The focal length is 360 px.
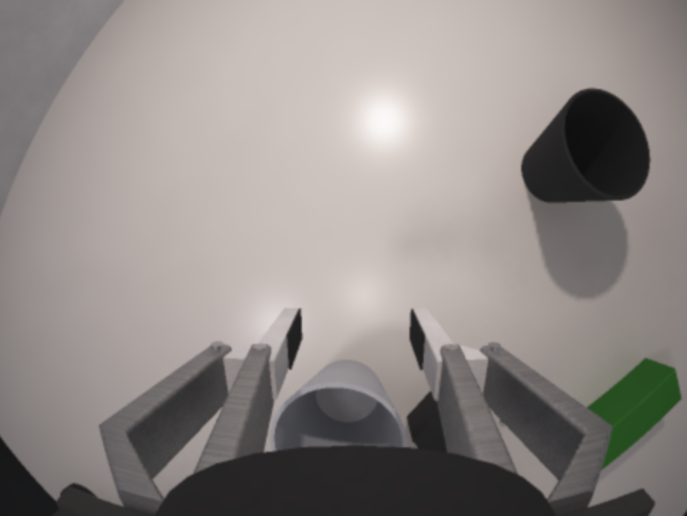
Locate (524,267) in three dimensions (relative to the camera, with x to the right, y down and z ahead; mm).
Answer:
(165, 9, 304)

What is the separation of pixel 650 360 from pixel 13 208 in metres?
0.802

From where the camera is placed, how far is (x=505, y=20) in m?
0.305

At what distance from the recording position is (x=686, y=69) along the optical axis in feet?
0.931

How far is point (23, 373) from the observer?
13.68 inches

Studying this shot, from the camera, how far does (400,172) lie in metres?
0.313

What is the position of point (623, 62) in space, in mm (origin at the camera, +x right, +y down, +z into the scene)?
(327, -232, 293)

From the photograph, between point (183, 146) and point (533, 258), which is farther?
point (183, 146)

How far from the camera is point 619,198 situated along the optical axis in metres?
0.199

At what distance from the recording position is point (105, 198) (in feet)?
1.100

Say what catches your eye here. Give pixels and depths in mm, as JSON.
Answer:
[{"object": "block", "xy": [637, 404], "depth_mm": 242}, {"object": "cup", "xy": [338, 412], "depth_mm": 311}]

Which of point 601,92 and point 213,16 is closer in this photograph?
point 601,92

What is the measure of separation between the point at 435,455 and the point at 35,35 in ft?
1.691

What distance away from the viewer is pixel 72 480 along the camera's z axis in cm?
34.2

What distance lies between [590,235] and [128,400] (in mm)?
514

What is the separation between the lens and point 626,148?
0.719 ft

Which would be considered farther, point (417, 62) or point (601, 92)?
point (417, 62)

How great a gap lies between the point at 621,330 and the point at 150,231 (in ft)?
1.620
